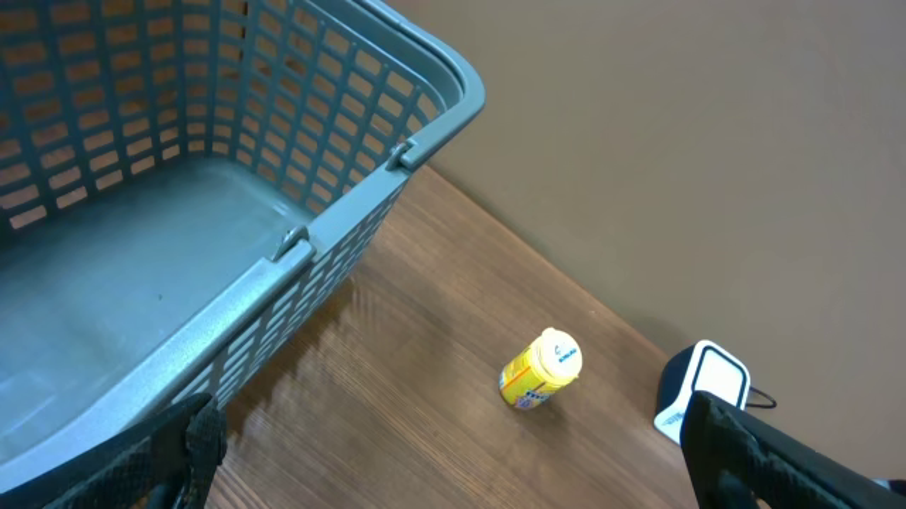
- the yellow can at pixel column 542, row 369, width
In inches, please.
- 2.1 inches.
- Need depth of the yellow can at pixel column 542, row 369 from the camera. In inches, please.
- 18.6 inches.
